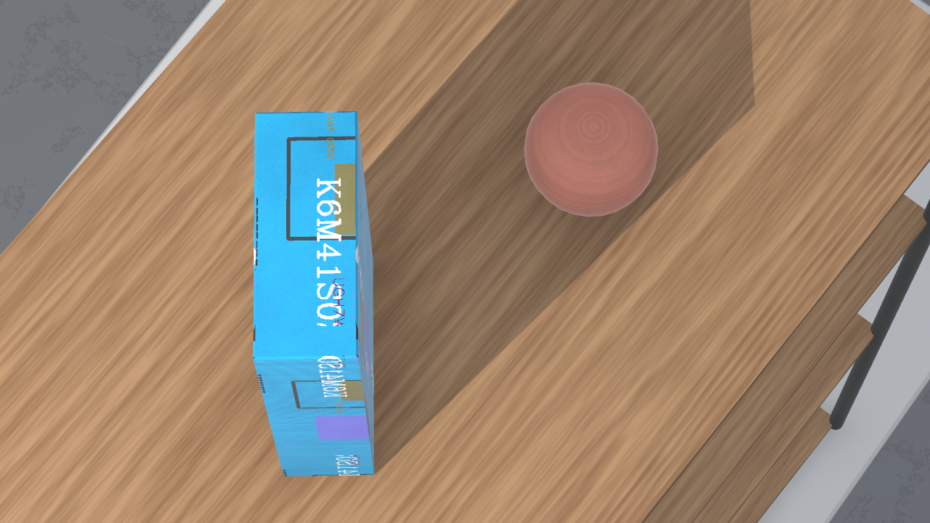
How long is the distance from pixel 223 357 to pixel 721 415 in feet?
0.697

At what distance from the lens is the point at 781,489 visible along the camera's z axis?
1849 mm

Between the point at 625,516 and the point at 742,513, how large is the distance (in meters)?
0.637

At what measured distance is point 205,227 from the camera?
1.258m

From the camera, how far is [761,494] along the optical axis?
1848mm

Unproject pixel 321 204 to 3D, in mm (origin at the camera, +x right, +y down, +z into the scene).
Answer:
(-53, -21, 1070)

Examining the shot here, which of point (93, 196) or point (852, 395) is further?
point (852, 395)

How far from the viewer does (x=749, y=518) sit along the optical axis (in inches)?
72.58

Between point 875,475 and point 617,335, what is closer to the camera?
point 617,335

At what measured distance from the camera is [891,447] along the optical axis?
2.700 meters

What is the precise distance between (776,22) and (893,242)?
0.726ft

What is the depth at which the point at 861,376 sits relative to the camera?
1.747 m

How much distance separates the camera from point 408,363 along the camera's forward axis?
1.240 m

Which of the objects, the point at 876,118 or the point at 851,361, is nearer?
the point at 876,118

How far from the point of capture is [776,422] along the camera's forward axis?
5.420ft

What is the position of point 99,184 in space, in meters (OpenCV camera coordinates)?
(-0.158, -0.033, 1.264)

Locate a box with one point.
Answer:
(314, 292)

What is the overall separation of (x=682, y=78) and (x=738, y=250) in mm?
83
